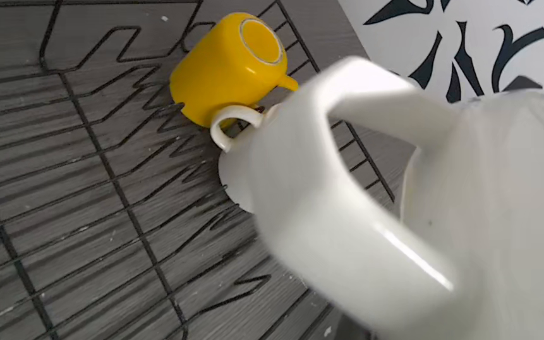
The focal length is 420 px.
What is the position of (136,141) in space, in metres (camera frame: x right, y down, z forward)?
(-0.124, -0.030, 0.460)

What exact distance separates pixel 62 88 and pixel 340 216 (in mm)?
436

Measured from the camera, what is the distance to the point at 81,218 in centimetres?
41.0

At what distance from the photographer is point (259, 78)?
1.370 feet

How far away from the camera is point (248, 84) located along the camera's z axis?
1.372 feet

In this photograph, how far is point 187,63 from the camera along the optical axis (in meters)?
0.447

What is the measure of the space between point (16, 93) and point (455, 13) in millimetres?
652

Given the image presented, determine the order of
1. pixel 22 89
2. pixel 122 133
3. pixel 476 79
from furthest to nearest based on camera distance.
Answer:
pixel 476 79
pixel 122 133
pixel 22 89

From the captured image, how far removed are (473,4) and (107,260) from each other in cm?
65.7

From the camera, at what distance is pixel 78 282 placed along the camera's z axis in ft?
1.294

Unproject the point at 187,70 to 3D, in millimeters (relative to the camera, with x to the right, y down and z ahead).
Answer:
(-80, -95, 446)

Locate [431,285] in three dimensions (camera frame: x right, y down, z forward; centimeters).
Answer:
(2.3, 1.5, 6.0)

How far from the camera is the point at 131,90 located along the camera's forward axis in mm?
478

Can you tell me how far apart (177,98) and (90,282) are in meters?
0.166

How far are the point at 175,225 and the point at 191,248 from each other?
0.026 m

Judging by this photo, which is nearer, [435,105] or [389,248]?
[389,248]

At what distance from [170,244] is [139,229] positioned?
0.106 ft

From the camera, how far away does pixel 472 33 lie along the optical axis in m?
0.700

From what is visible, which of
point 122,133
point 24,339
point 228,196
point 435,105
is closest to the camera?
point 435,105

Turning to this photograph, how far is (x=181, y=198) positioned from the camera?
46.3 cm

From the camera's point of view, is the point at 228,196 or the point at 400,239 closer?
the point at 400,239

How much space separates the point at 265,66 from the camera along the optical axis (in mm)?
416

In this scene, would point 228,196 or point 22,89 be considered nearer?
point 22,89
